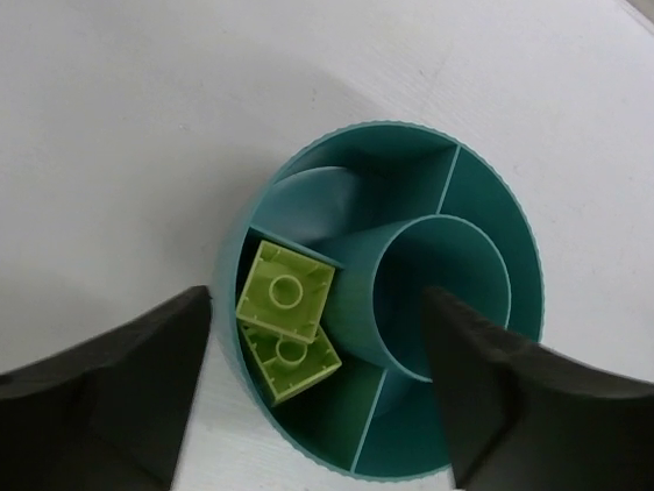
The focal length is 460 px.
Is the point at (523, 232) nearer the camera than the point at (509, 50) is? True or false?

true

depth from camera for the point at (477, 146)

328 mm

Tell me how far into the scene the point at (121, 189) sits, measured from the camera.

238 mm

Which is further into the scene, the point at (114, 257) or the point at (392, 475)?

the point at (114, 257)

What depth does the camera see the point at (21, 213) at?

220 mm

